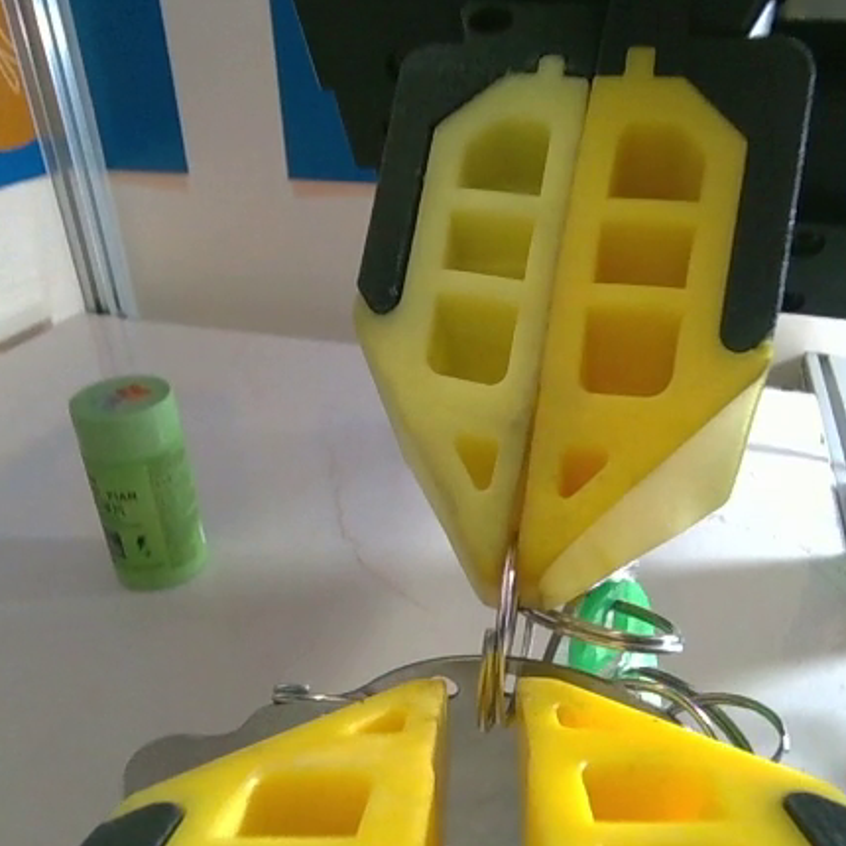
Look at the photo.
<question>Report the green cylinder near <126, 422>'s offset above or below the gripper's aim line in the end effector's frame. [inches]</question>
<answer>You'd move 3.3 inches down.</answer>
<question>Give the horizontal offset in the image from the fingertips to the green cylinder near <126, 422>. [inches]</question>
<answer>About 6.6 inches to the left.</answer>
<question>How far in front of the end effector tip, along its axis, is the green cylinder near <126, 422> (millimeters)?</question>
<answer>Around 265 millimeters forward.</answer>
